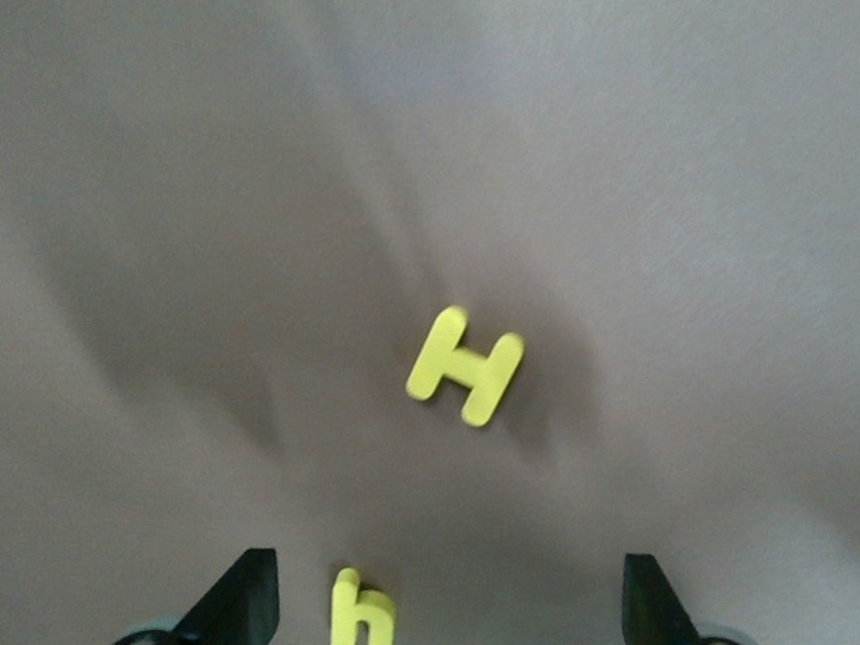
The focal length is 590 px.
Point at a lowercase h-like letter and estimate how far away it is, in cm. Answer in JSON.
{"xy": [364, 615], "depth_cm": 21.8}
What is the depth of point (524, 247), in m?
0.18
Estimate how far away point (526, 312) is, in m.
0.19
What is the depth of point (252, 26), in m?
0.17
